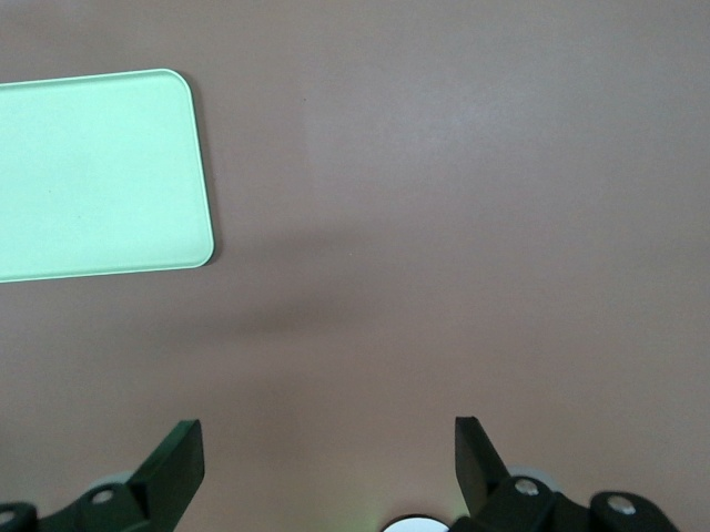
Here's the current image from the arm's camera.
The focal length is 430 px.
Operator: the camera and the spot at pixel [496, 278] more than 30 centimetres apart?
Options: Yes | No
Robot: Yes
Operator: the camera and the spot at pixel [304, 317] more than 30 centimetres apart?
Options: Yes | No
Robot: Yes
Operator: the camera and the spot at pixel [501, 52] more than 30 centimetres apart?
Options: Yes | No
Robot: Yes
